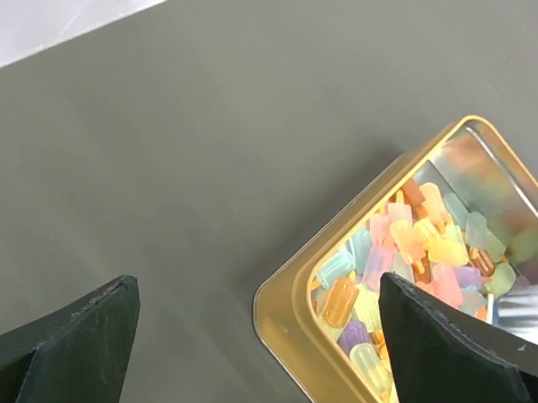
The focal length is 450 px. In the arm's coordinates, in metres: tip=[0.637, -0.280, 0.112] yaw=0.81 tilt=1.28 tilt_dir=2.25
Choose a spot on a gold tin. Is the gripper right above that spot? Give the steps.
Gold tin: pixel (471, 160)
Going straight down, the gripper lands at: (198, 323)
Gap right in the picture ≈ 0.168 m
Gap up in the picture ≈ 0.111 m
Picture right, in the arm's axes = (cos(yaw), sin(yaw)) = (cos(0.81), sin(0.81)) = (0.689, 0.724)
Picture up, in the arm's axes = (-sin(yaw), cos(yaw)) = (-0.724, 0.689)
Move = gap right · picture right + gap up · picture up = 0.168 · (0.689, 0.724) + 0.111 · (-0.724, 0.689) = (0.035, 0.198) m
Target = tip + move = (0.637, -0.280) + (0.035, 0.198) = (0.672, -0.082) m
Length of the move = √(0.035² + 0.198²) = 0.201 m
Lined up (within 0.02 m)? 0.201 ≥ 0.02, so no
